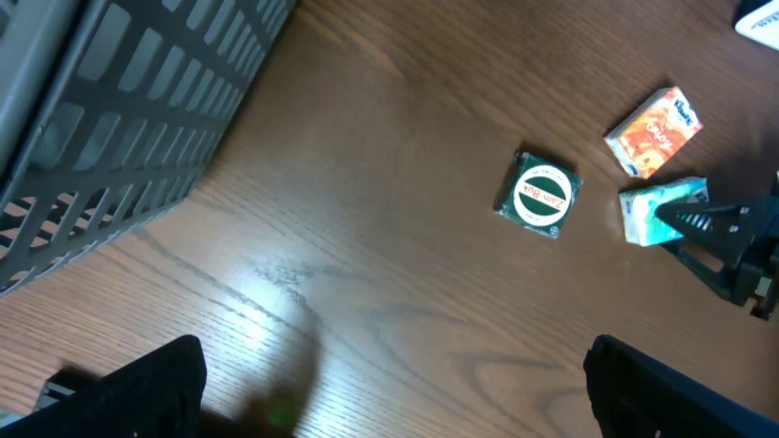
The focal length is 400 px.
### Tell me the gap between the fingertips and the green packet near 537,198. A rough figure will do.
0.30 m

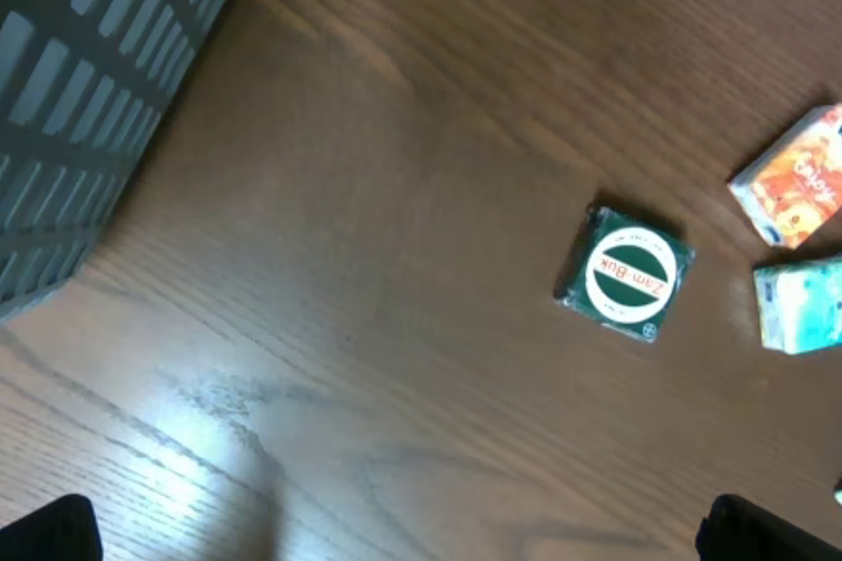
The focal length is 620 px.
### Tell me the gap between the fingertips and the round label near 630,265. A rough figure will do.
0.31 m

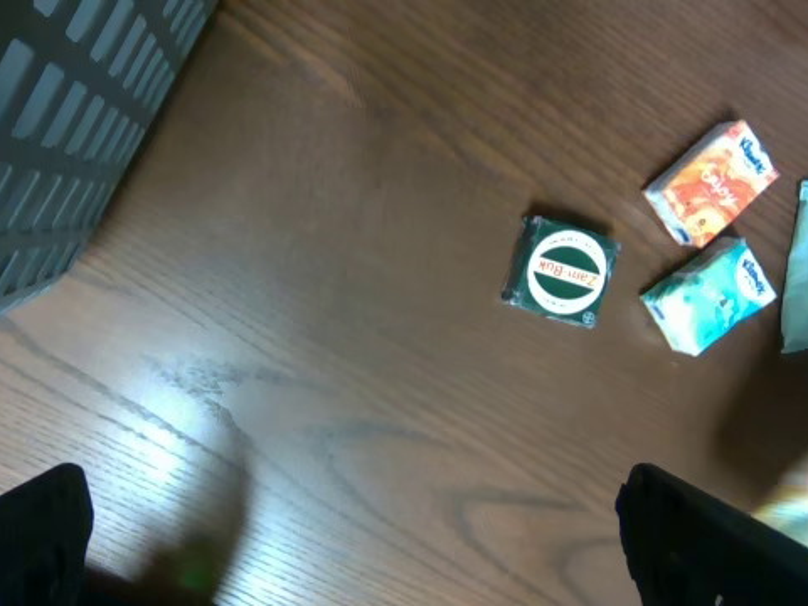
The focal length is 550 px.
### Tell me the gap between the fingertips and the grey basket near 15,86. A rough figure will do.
0.15 m

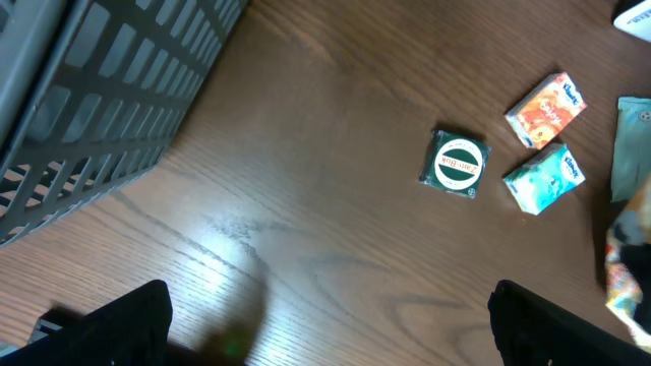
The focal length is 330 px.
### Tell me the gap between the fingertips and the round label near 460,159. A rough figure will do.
0.31 m

